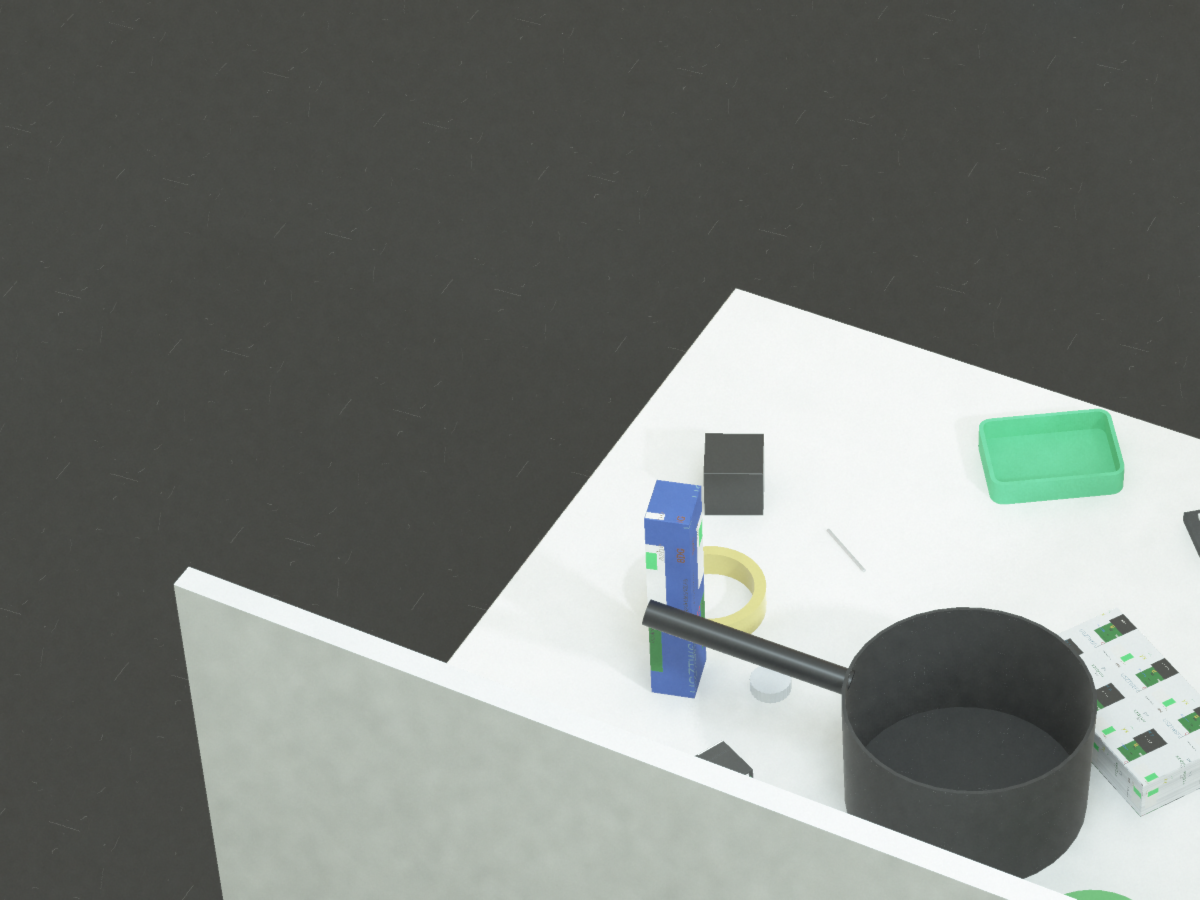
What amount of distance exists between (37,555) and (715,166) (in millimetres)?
981

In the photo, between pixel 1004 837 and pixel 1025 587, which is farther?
pixel 1025 587

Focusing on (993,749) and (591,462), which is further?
(591,462)

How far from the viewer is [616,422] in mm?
4563

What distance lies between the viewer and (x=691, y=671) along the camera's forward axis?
333.5cm

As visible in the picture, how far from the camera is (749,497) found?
3.496 metres

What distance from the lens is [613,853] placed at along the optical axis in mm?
2881

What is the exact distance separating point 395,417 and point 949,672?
1.392m

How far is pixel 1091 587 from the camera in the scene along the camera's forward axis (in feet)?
11.264

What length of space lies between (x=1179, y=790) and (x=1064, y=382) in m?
1.377

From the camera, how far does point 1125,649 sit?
3327mm

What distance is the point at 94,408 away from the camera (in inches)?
181.61

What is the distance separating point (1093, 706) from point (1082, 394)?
4.661ft

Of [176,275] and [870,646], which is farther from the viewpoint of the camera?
[176,275]

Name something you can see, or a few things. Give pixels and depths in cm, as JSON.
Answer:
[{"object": "cube", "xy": [734, 474], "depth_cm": 347.8}, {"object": "box", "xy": [1139, 713], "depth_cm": 327.5}]

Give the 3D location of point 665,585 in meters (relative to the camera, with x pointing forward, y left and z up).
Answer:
(3.273, -0.053, -0.109)

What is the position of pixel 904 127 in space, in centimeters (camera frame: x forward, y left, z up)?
(492.1, -36.8, 38.9)

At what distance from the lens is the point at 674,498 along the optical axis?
3240 mm
